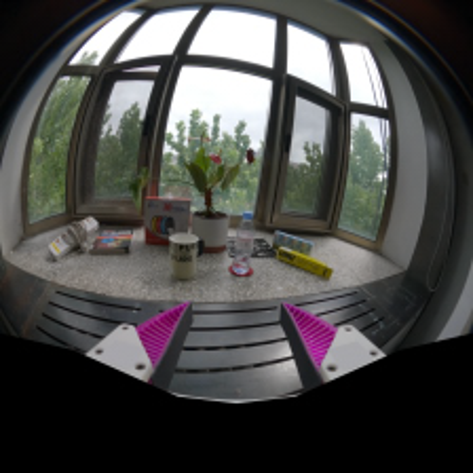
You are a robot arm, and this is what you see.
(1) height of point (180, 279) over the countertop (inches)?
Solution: 0.0 inches.
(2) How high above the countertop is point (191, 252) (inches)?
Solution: 3.9 inches.
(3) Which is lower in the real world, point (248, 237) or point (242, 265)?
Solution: Point (242, 265).
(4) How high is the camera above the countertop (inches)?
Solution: 13.2 inches.
